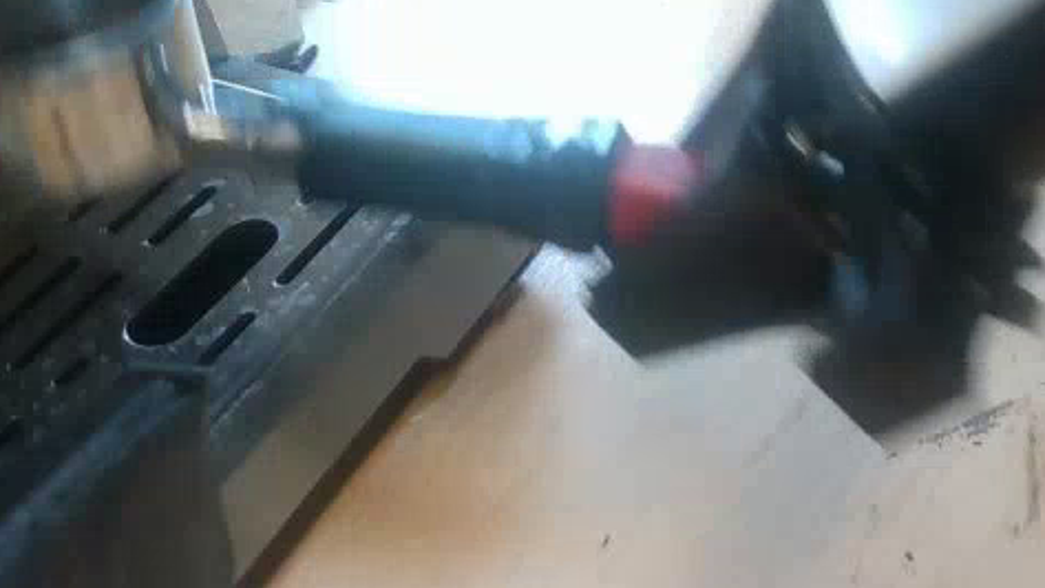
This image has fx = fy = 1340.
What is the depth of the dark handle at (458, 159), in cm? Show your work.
Real span ≈ 2.3 cm
Edges: (454, 219), (462, 118)
Span in the image = √((462 − 454)² + (219 − 118)²) = 101 px
Depth = focal length × real span / span in the image = 1340 × 2.3 / 101 = 30.5 cm
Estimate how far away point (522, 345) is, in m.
0.445
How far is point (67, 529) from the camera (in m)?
0.089
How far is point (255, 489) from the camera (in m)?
0.351
